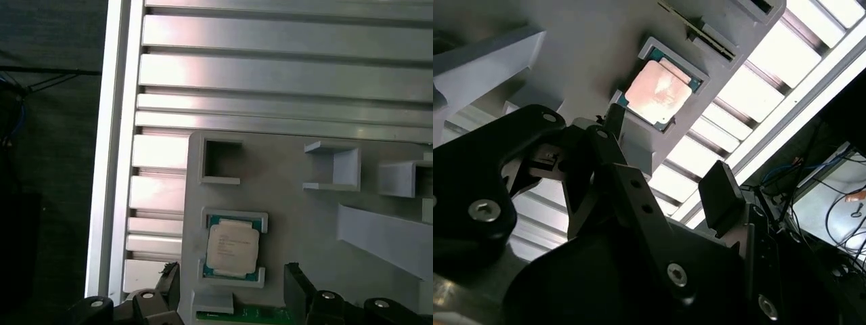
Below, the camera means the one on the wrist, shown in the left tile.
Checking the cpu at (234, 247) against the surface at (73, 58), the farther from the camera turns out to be the surface at (73, 58).
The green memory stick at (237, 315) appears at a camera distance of 0.222 m.
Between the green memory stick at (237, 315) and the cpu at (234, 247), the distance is 0.056 m.
